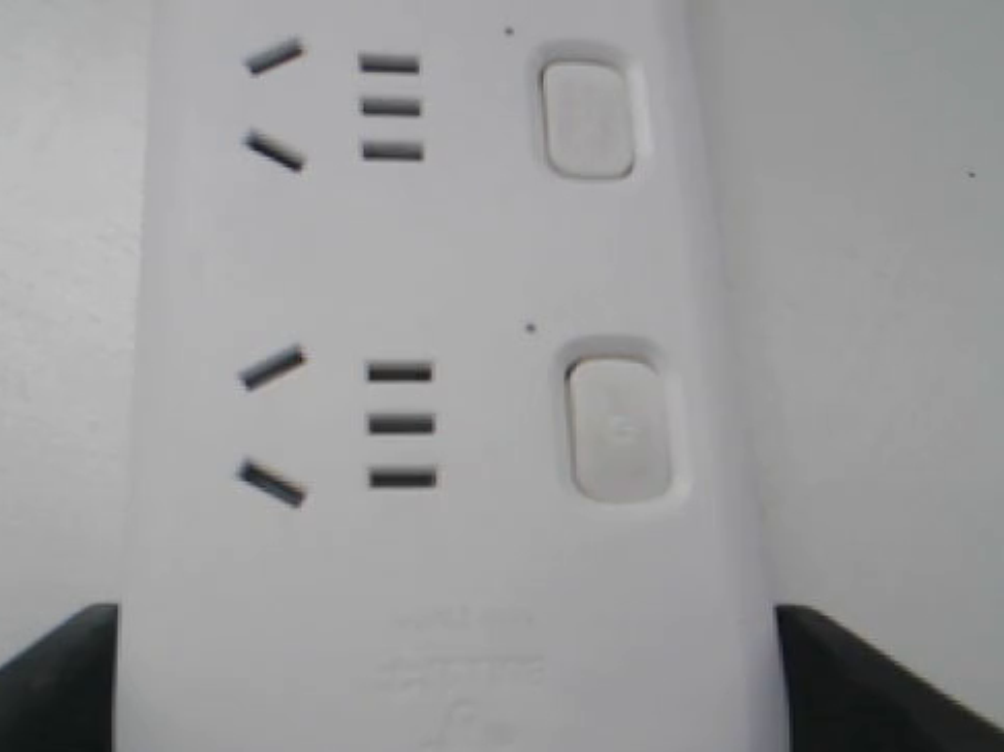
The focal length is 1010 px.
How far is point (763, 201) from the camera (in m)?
0.162
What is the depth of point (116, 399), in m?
0.140
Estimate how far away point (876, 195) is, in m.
0.164
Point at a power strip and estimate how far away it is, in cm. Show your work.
Location: (451, 660)
Endpoints: (135, 461), (744, 461)
Span in the image = 744 - 135 = 609 px
True span: about 6.7 cm
Distance from the camera = focal length * true span / span in the image = 1010 * 6.7 / 609 = 11.1 cm
